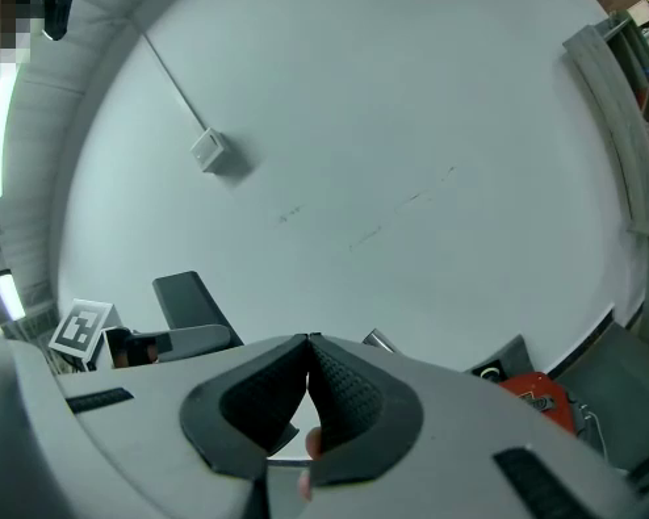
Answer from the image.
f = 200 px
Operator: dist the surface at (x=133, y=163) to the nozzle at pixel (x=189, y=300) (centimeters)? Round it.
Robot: 75 centimeters
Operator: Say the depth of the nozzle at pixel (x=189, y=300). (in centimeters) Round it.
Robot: 22 centimeters
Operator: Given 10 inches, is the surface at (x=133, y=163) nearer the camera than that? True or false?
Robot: false
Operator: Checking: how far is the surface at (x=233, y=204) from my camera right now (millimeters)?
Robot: 490 millimeters
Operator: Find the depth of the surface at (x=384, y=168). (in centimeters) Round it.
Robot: 41 centimeters
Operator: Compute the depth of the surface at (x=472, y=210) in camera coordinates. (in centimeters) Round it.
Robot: 41 centimeters
